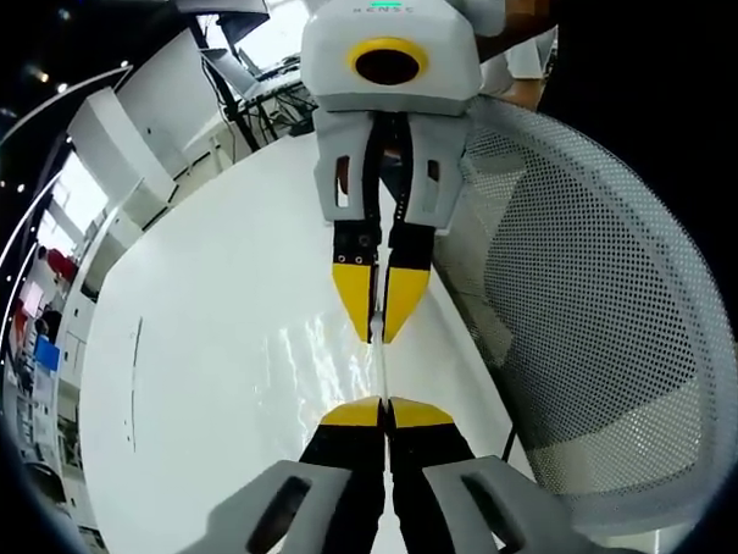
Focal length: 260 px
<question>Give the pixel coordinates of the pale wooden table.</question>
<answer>I can't find the pale wooden table in this picture.</answer>
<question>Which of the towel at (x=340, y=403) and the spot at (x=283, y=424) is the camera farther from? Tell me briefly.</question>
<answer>This photo doesn't show any towel.</answer>
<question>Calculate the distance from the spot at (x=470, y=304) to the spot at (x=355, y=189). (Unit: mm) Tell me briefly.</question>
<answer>Best guess: 197 millimeters.</answer>
